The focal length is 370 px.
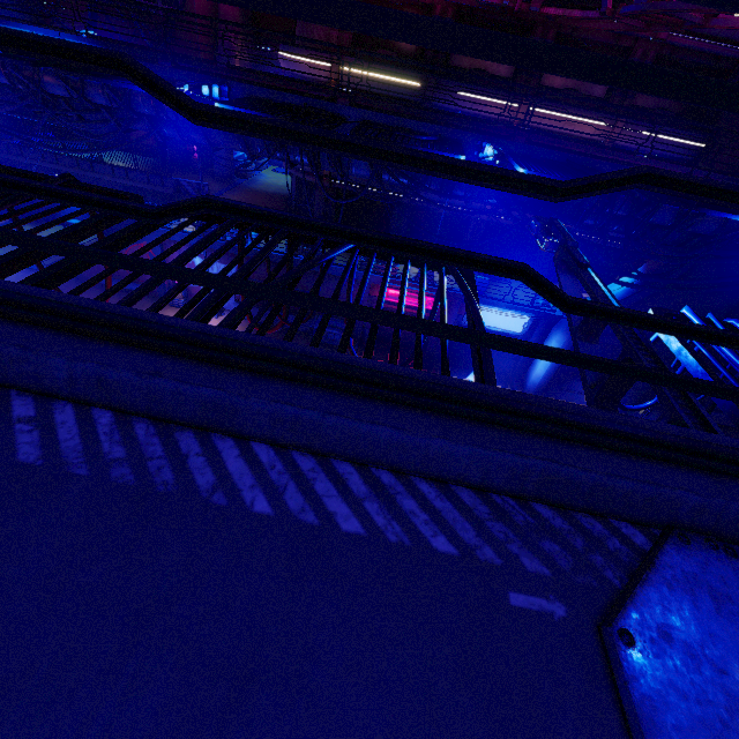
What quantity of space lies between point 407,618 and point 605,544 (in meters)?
0.77

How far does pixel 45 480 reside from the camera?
1.13 meters

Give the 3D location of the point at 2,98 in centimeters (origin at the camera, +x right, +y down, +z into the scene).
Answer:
(-1329, -982, 1340)

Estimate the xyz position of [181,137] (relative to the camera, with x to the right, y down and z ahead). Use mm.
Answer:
(-7058, -8708, 13898)

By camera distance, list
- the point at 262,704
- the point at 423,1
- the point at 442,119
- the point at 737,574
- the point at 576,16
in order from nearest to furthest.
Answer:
the point at 262,704 < the point at 737,574 < the point at 442,119 < the point at 576,16 < the point at 423,1

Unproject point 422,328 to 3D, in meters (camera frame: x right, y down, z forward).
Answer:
(0.18, -0.14, 1.24)

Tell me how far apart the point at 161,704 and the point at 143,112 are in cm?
1669

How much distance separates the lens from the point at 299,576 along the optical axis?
104cm

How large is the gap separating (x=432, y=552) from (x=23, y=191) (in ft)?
5.54

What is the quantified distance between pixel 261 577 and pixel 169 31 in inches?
1424

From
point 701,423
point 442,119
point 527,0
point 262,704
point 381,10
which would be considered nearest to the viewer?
point 381,10

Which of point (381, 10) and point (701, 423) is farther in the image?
point (701, 423)

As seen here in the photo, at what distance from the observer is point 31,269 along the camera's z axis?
2386 cm

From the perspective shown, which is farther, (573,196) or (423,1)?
(423,1)

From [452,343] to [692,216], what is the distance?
13477 mm

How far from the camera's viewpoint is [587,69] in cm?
78

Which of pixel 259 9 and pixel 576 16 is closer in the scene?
pixel 259 9

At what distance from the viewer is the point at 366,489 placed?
1291 millimetres

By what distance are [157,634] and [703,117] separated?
2927cm

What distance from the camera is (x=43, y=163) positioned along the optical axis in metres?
25.9

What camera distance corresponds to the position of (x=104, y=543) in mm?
1029

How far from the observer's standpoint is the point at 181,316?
7.48 ft

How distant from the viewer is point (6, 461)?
1.16 m
